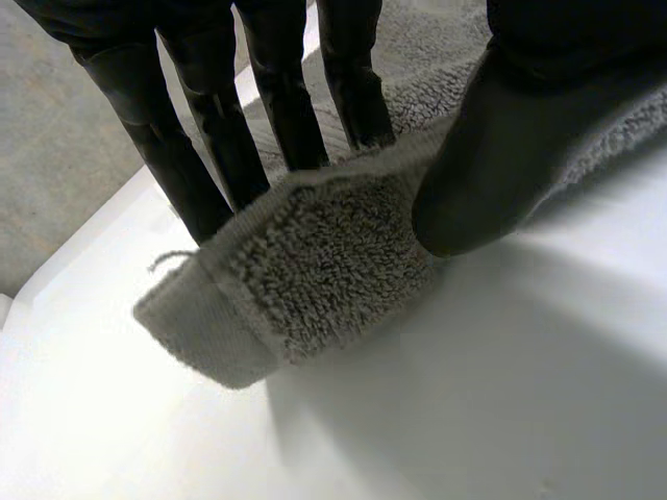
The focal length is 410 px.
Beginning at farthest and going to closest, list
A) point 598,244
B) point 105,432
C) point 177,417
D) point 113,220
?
1. point 113,220
2. point 105,432
3. point 177,417
4. point 598,244

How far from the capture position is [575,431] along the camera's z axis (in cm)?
9.0

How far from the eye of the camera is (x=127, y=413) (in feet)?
0.652

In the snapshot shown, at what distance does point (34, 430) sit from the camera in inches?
9.92

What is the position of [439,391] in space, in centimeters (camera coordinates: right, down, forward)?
(2.9, 3.9, 11.4)

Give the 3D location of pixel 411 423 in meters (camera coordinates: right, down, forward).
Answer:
(0.021, 0.047, 0.113)

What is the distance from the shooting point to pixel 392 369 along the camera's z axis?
126mm

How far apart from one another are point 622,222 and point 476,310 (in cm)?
4.9

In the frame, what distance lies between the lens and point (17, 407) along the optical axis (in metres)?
0.295

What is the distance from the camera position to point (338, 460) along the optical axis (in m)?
0.117

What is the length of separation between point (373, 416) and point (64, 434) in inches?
7.82

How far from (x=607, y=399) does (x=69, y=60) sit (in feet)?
2.245

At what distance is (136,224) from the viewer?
41.1 cm

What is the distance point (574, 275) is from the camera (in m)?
0.114

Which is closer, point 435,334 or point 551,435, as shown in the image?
point 551,435

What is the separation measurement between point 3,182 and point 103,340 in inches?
17.29

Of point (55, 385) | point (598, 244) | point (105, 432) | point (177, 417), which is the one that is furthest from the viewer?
point (55, 385)

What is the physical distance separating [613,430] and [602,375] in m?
0.013

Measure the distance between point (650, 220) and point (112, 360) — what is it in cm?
26.9

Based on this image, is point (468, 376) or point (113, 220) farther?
point (113, 220)

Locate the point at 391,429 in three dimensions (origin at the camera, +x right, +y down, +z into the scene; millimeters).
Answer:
(16, 49, 114)

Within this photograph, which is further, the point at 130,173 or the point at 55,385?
the point at 130,173

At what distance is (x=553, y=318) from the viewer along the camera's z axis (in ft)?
0.359
